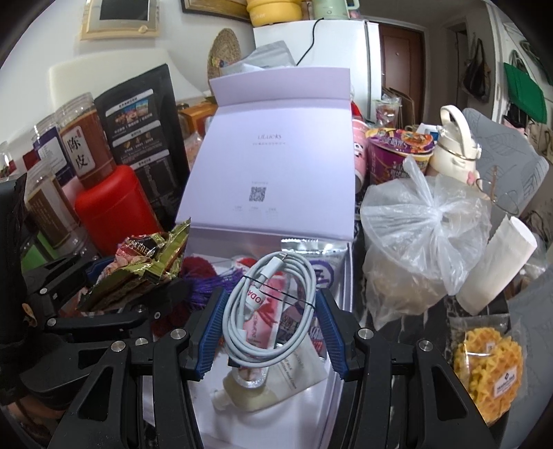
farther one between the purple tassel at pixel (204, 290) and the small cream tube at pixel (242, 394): The purple tassel.
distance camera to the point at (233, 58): 46.0 centimeters.
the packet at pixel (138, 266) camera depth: 10.0 centimeters.
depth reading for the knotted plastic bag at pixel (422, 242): 15.0 centimeters.
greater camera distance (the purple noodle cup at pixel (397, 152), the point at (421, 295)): The purple noodle cup at pixel (397, 152).
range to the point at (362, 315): 20.6 centimeters.
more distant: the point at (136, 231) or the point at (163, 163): The point at (163, 163).
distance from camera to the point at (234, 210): 24.7 centimeters.
